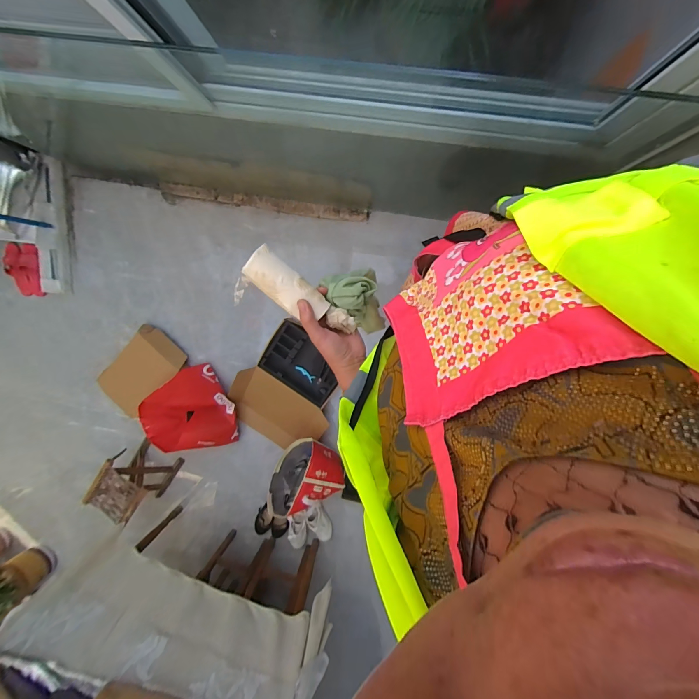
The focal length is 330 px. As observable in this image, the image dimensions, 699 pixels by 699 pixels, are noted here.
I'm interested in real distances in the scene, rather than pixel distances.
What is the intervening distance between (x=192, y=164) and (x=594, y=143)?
1464mm

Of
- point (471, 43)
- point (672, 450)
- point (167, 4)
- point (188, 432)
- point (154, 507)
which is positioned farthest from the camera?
point (154, 507)

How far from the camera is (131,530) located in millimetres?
1524

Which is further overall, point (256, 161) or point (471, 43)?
point (256, 161)

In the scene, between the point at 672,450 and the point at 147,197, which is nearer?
the point at 672,450

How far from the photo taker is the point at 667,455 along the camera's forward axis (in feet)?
0.441

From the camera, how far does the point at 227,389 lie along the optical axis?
157.0cm

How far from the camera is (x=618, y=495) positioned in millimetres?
138

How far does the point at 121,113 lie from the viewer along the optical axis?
132.6 cm

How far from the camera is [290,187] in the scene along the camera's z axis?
137.7 centimetres

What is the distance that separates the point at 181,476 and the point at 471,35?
2195mm

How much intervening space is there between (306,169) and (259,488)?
152.2 centimetres

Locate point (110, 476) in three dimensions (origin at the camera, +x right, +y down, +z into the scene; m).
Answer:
(-1.048, 0.556, 1.438)

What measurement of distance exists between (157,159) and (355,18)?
991 mm

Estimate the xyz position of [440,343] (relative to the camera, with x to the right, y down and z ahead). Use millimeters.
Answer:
(83, -5, 301)

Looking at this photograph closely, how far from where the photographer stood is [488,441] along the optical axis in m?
0.201

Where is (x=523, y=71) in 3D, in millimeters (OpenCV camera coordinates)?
(751, -1205, 1416)

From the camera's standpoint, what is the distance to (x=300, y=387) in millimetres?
1575

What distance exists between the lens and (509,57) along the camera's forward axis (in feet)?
4.521

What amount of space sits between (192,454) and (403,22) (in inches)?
80.72

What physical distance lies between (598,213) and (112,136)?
1.838 m

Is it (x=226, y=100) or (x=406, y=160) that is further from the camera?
(x=406, y=160)

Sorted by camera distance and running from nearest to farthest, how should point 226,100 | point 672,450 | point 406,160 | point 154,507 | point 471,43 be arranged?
point 672,450 → point 226,100 → point 471,43 → point 406,160 → point 154,507
